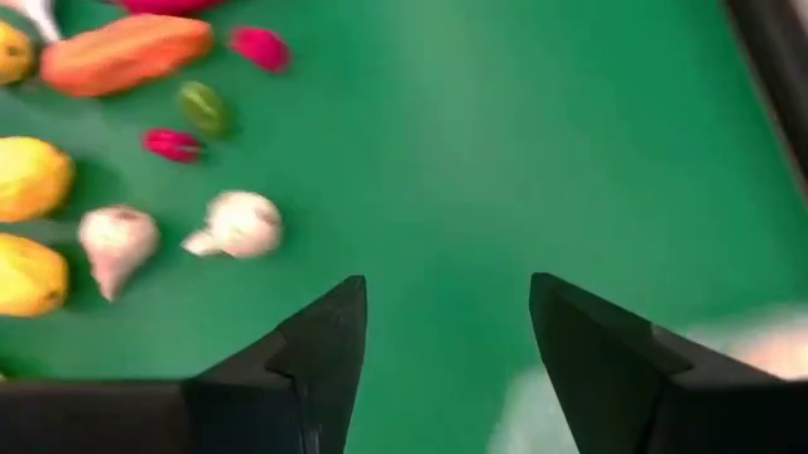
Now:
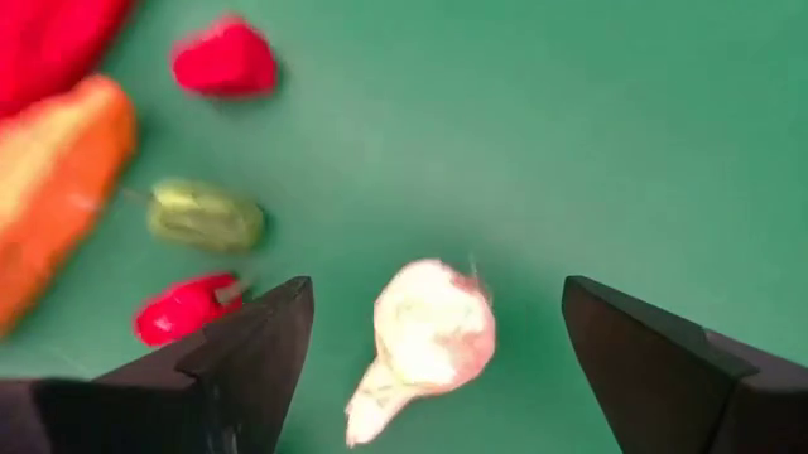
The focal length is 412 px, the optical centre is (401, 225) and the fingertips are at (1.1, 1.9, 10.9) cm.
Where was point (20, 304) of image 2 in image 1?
[112, 90]
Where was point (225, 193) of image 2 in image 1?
[218, 107]
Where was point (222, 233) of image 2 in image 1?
[206, 122]
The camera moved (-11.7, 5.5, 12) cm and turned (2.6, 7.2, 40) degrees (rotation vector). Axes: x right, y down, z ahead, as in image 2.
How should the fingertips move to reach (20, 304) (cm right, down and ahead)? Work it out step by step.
Same point in image 1: (112, 90)
Lens distortion: small
Corrected for the turn = (112, 90) rotated by (-2.6, -7.2, -40) degrees = (15, 353)
Parallax in y = 353 − 304 = 49 px
Pixels from centre = 353 − 225 = 128 px
Depth = (focal length × move down − pixels from centre × move ahead) / parallax = (412 × 5.5 − 128 × 12) / 49 = (2266 − 1536) / 49 = 730 / 49 = 14.9 cm
Right of the camera = (x − centre x) × depth / focal length = (20 − 401) × 14.9 / 412 = -13.8 cm
Down from the camera = (y − centre y) × depth / focal length = (304 − 225) × 14.9 / 412 = 2.9 cm
Offset = (right, down, depth) − fingertips = (-13.8, 2.9, 14.9) − (1.1, 1.9, 10.9) = (-14.9, 1.0, 4.0) cm
Between the fingers? no
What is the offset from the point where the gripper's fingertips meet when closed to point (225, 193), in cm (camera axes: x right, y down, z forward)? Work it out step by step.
Same point in image 1: (218, 107)
Lens distortion: small
Corrected for the turn = (218, 107) rotated by (-2.6, -7.2, -40) degrees = (127, 290)
Parallax in x = 127 − 225 = -98 px
Pixels from centre = 127 − 401 = -274 px
Depth = (focal length × move right − pixels from centre × move ahead) / parallax = (412 × (-11.7) − (-274) × 12) / (-98) = (-4820.4 − (-3288)) / (-98) = -1532.4 / (-98) = 15.6 cm
Right of the camera = (x − centre x) × depth / focal length = (225 − 401) × 15.6 / 412 = -6.7 cm
Down from the camera = (y − centre y) × depth / focal length = (193 − 225) × 15.6 / 412 = -1.2 cm
Offset = (right, down, depth) − fingertips = (-6.7, -1.2, 15.6) − (1.1, 1.9, 10.9) = (-7.8, -3.1, 4.7) cm
Between the fingers? no
